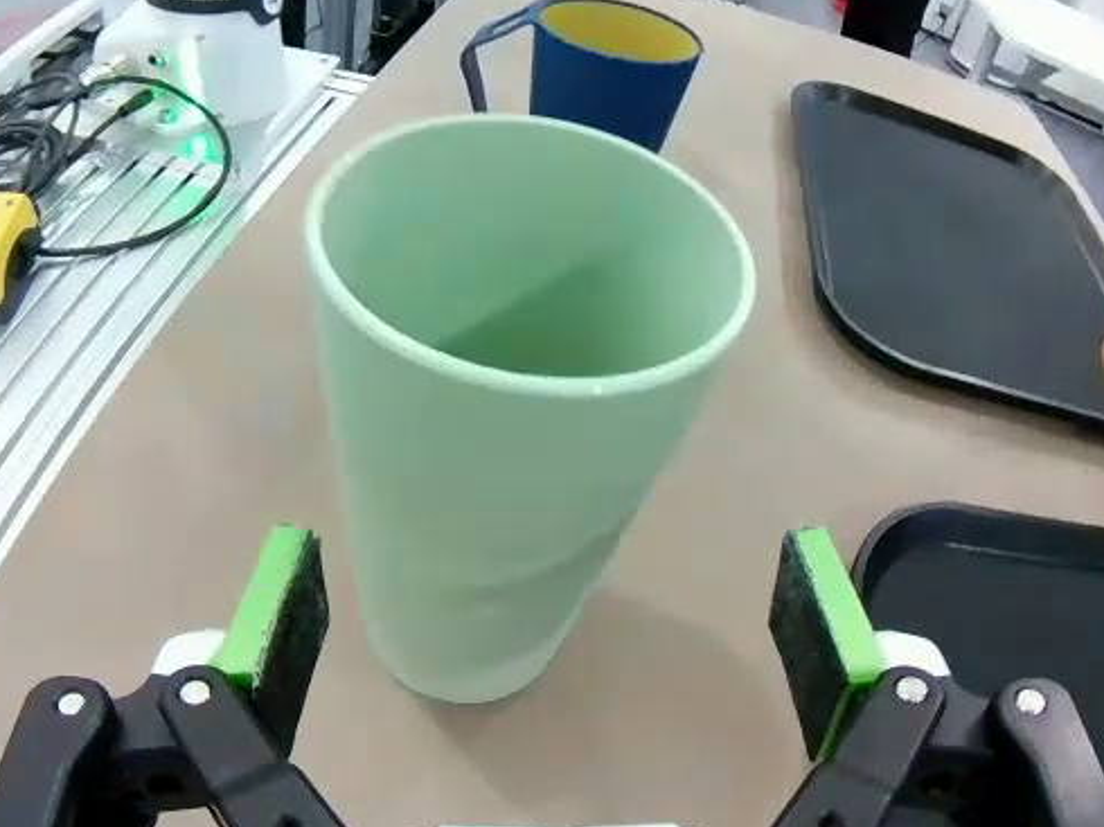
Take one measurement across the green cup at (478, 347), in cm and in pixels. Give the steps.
True size ≈ 11.8 cm
Opposite edges: (356, 558), (603, 134)
Size in pixels = sqrt((603 - 356)^2 + (558 - 134)^2) = 491 px
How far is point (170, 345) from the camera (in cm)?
32.4
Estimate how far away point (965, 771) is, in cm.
8.1
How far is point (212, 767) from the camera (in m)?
0.073
